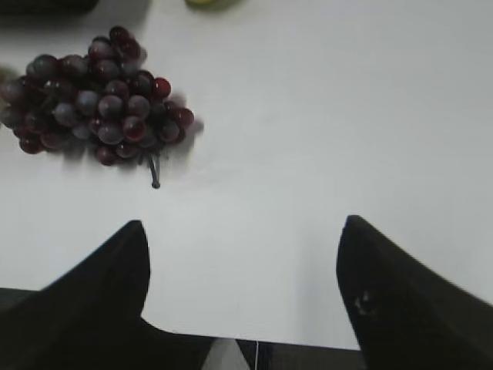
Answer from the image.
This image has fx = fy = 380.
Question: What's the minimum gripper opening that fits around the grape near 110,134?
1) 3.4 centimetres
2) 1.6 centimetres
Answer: 2) 1.6 centimetres

